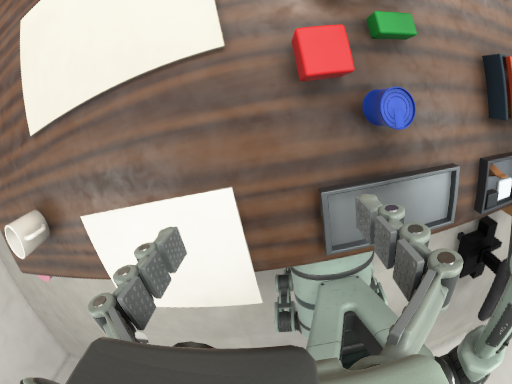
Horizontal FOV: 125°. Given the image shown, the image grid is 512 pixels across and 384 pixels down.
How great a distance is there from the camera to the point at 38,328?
1922mm

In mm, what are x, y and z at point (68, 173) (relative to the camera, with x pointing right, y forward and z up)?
(-368, 358, 36)

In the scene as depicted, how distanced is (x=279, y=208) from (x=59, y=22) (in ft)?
1.79

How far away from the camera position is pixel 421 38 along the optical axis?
0.25 metres

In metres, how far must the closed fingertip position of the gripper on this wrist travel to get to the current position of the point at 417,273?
0.10

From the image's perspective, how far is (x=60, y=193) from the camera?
375 mm

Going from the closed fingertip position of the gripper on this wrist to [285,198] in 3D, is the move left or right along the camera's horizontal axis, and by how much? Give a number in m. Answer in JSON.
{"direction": "right", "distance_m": 0.038}

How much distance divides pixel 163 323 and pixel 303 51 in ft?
6.50

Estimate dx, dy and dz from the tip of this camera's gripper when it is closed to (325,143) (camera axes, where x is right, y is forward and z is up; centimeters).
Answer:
(9.2, 17.0, 9.2)

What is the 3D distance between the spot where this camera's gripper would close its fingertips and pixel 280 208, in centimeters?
21.0

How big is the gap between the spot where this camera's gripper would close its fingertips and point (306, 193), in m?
0.21

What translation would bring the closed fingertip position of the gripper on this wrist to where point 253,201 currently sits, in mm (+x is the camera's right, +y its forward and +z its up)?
(-10, 206, 9)

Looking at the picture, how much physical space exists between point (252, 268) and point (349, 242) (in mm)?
171

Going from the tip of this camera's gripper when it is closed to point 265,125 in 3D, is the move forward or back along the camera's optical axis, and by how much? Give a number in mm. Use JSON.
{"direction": "forward", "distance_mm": 167}

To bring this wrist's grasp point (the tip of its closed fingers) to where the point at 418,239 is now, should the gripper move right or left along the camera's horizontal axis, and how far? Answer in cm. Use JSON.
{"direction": "right", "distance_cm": 6.2}

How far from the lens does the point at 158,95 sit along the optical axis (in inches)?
12.06

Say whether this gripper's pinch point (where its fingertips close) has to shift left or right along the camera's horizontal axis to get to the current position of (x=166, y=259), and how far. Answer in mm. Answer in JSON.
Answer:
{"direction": "left", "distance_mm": 61}

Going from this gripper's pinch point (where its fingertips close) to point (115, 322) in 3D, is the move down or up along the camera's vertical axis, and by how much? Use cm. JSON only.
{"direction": "down", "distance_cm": 2.8}

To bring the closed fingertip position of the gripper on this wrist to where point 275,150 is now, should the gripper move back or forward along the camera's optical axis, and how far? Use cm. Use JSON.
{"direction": "forward", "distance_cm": 17.8}

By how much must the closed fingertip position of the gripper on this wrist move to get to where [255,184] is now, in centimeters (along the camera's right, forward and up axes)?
(-0.7, 19.7, 3.4)
